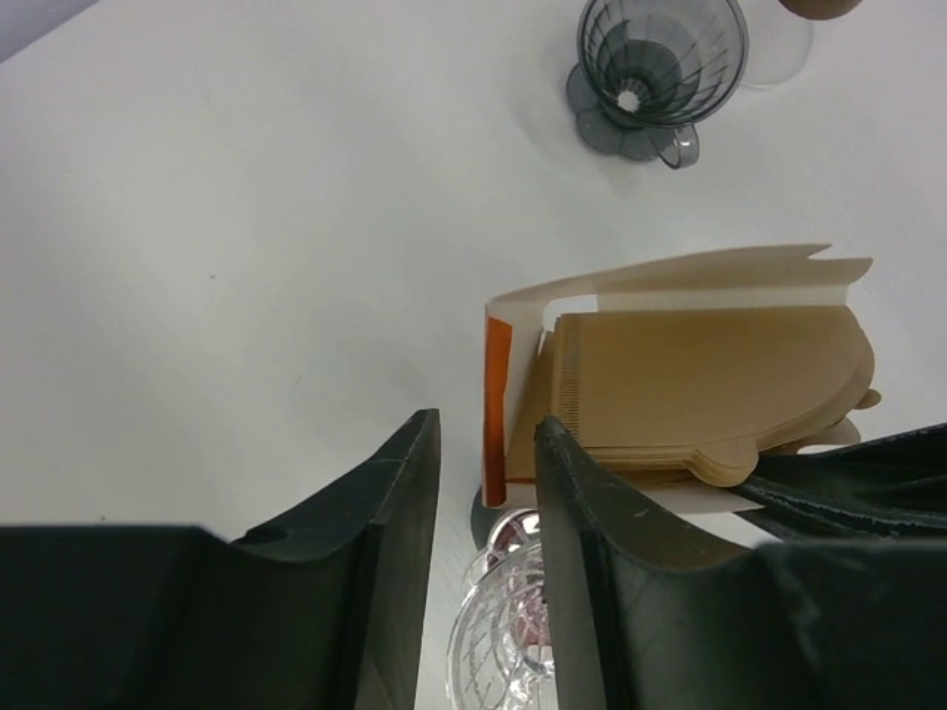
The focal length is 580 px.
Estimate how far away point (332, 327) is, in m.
0.424
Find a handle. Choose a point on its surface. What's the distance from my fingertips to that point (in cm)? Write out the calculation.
Where the fingertips would meet: pixel (484, 430), depth ≈ 14.9 cm
Handle: pixel (675, 144), depth ≈ 36.3 cm
Forward = object depth − fingertip depth = 36.3 − 14.9 = 21.4 cm
Right of the fingertips ≈ 12.2 cm
Down from the fingertips ≈ -15.3 cm
Distance = √(forward² + right² + down²) = √(21.4² + 12.2² + (-15.3)²) = 29.0 cm
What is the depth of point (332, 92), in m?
0.426
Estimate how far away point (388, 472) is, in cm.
10.1
